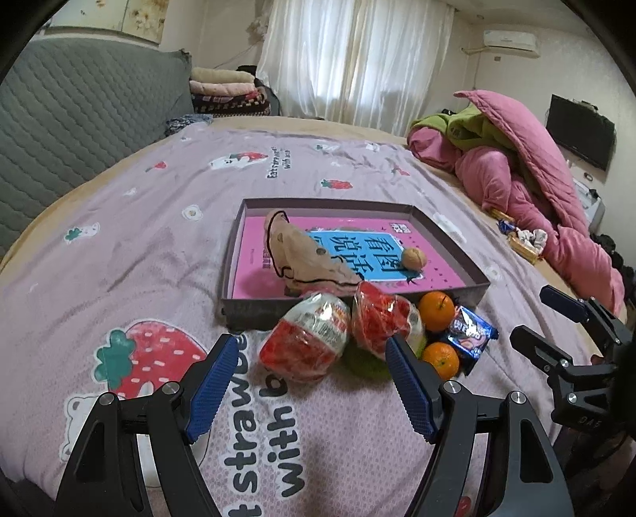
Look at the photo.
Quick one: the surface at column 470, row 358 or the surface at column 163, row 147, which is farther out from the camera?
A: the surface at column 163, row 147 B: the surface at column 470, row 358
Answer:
A
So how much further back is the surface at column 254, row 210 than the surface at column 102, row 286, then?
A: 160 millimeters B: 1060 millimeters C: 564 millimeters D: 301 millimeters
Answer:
A
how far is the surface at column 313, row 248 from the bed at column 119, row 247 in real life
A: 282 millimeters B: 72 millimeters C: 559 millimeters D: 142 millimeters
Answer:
A
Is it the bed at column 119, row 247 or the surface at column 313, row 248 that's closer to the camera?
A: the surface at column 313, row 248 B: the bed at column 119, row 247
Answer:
A
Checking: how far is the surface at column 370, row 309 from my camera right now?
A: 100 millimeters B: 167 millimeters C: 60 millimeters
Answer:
B
